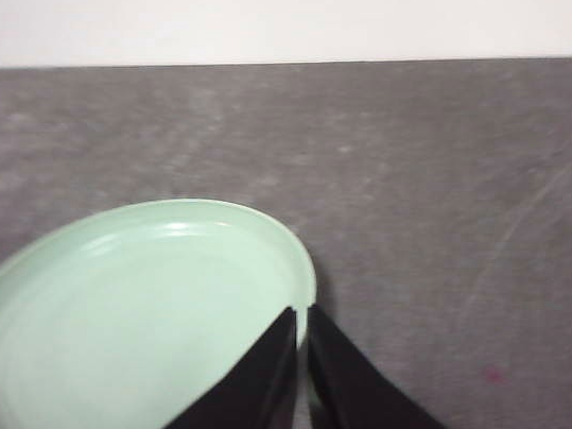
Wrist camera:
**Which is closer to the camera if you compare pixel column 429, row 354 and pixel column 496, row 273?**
Pixel column 429, row 354.

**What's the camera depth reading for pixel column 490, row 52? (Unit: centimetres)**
Around 63.6cm.

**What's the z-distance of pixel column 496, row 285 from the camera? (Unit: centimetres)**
Around 29.0cm.

